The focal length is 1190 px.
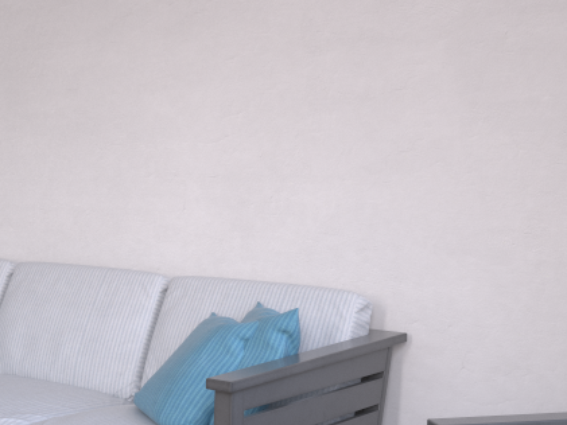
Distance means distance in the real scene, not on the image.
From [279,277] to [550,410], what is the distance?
872 millimetres

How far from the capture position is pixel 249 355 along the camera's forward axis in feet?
9.77

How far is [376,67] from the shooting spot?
3.42 metres

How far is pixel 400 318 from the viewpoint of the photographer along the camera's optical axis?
3.37 metres

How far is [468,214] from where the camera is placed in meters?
3.27

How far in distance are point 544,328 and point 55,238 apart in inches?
68.9

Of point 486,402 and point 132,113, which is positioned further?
point 132,113

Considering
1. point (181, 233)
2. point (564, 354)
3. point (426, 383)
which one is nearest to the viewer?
point (564, 354)

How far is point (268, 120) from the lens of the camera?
3.62 metres

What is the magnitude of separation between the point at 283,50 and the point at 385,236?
65 centimetres

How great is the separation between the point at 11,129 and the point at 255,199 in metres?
1.11

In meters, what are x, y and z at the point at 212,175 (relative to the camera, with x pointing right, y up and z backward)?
(-0.22, 0.12, -3.74)

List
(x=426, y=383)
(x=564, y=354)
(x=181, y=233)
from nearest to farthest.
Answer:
(x=564, y=354), (x=426, y=383), (x=181, y=233)

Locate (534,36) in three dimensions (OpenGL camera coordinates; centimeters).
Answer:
(64, 45, -317)

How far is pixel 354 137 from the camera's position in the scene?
136 inches

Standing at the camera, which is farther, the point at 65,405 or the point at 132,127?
the point at 132,127

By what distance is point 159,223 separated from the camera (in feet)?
12.6

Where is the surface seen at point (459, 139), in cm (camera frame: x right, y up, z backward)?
(47, 20, -328)

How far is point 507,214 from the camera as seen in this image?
3.21 m

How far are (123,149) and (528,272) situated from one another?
1.43 meters

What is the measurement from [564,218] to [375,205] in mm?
538

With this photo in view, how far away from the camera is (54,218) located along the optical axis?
4114 millimetres
